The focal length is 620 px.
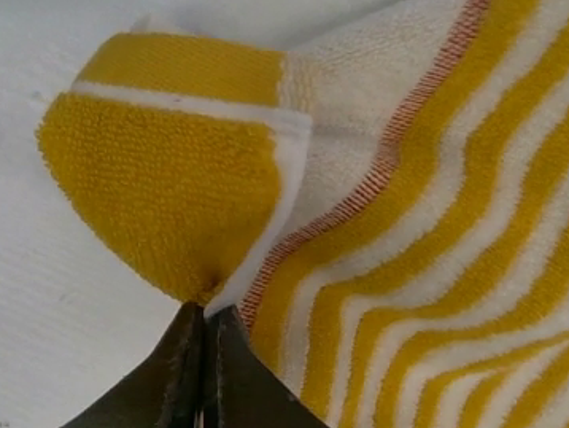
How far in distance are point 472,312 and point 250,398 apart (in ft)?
0.34

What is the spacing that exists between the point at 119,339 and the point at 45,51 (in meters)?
0.09

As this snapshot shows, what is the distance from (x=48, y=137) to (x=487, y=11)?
0.353 ft

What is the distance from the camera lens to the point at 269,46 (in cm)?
16.7

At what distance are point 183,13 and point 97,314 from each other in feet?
0.33

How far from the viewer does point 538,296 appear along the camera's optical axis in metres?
0.17

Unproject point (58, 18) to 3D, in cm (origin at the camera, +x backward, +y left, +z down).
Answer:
(-16.7, 6.3, -5.4)

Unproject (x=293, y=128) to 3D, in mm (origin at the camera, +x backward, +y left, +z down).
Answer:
(-141, -2, -20)

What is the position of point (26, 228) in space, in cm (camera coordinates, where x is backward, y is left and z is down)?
(-19.0, 8.1, 0.5)

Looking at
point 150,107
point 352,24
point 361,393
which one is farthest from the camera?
point 361,393

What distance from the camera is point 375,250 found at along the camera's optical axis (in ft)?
0.56

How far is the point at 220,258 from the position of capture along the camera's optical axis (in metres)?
0.15

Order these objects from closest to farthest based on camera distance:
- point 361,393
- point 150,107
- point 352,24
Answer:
point 150,107, point 352,24, point 361,393

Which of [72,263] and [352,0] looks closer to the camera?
[352,0]

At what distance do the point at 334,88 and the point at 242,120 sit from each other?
0.110 ft

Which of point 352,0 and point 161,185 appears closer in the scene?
point 161,185

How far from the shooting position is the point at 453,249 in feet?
0.56

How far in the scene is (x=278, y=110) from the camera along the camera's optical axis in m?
0.14

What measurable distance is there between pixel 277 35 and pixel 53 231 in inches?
3.59

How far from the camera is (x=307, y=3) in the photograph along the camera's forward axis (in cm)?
16.3

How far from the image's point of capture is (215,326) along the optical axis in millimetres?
132

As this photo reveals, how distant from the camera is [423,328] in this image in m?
0.18

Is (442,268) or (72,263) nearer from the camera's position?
(442,268)
